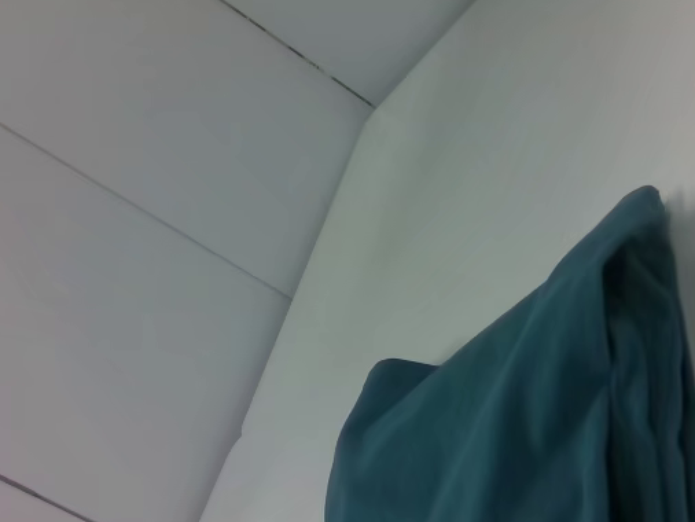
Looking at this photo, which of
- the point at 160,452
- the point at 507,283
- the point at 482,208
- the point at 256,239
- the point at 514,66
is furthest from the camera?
the point at 256,239

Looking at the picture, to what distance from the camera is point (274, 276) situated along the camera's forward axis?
1.147 meters

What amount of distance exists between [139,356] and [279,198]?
1.044 feet

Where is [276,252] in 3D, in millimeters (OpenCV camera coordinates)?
(-99, -13, 1163)

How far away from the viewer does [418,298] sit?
0.715m

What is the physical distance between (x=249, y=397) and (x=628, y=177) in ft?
2.154

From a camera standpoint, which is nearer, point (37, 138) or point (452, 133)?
point (452, 133)

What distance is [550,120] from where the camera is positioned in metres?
0.675

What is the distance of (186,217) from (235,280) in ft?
0.354

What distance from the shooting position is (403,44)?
120.6 cm

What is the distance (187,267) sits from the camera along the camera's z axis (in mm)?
1091

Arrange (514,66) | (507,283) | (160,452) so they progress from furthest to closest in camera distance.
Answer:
(160,452) → (514,66) → (507,283)

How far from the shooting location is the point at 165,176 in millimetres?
1122

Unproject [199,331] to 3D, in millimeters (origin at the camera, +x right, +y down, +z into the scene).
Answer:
(-190, 91, 1063)

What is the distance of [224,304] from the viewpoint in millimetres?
1096

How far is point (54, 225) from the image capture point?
1.029 meters

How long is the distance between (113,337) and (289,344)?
8.42 inches

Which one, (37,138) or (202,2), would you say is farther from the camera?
(202,2)

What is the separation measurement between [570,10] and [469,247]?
26.0 cm

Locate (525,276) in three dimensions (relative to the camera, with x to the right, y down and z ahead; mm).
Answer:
(119, 11, 561)

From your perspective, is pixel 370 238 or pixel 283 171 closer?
pixel 370 238

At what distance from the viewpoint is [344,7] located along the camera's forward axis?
1.184 meters

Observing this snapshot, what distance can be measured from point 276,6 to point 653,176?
33.03 inches
